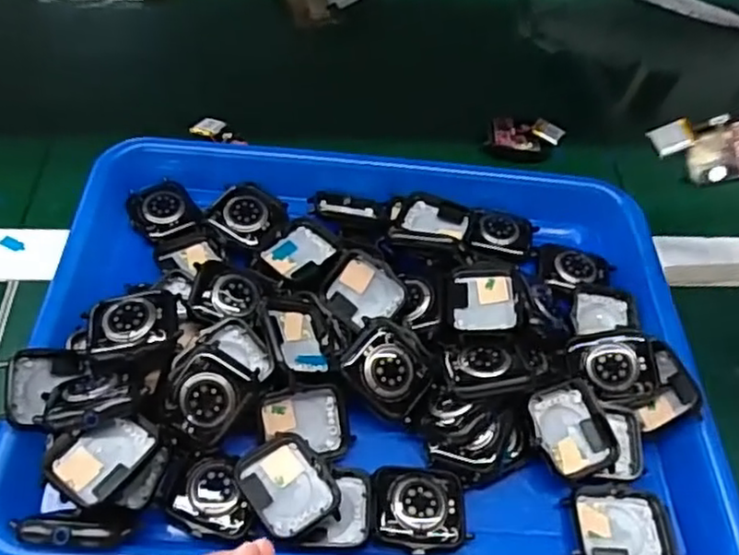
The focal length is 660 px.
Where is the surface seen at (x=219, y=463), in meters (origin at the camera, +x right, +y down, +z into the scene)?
(-0.067, 0.083, 0.293)

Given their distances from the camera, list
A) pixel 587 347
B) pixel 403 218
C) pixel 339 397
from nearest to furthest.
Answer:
1. pixel 339 397
2. pixel 587 347
3. pixel 403 218

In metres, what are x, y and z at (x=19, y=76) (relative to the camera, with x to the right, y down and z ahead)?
(-0.749, -0.431, 1.363)

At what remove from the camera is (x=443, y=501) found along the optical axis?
0.977 ft

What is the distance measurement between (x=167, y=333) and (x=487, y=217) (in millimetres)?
203

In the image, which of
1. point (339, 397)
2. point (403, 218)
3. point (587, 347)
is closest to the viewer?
point (339, 397)

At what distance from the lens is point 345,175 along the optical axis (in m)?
0.431

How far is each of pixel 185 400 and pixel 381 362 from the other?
0.091m

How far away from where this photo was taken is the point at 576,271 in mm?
386

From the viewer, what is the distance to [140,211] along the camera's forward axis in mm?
371

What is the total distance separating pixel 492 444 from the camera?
31.1 centimetres

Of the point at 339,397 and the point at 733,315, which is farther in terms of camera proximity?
the point at 733,315

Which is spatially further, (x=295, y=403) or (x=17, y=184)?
(x=17, y=184)

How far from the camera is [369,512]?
0.293m

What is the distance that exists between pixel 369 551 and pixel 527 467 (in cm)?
9.2

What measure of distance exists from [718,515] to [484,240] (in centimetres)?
18.0

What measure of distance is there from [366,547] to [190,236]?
19.5cm

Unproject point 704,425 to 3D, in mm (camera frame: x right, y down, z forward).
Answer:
(156, 69, 321)

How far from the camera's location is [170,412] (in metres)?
0.289

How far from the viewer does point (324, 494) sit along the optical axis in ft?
0.950

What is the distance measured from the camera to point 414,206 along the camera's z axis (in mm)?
400

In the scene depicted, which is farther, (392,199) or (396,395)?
(392,199)

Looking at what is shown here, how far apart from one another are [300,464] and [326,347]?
0.194 ft
